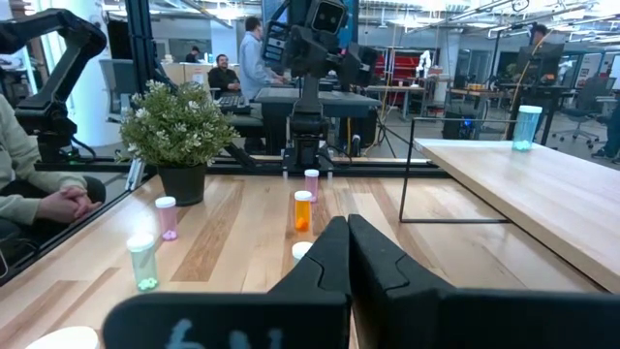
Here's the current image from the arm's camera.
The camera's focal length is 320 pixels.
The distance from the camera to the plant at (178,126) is 0.520 m.
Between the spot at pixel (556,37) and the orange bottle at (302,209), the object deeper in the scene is the spot at pixel (556,37).
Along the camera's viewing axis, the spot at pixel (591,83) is 3.903 m out.
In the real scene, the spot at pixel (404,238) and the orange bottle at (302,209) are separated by 0.171 m, point to point.
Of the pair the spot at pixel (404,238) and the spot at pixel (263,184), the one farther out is the spot at pixel (263,184).
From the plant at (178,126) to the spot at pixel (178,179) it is 0.106 m.
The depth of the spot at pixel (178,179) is 0.573 m.
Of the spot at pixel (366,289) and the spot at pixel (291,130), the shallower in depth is the spot at pixel (366,289).
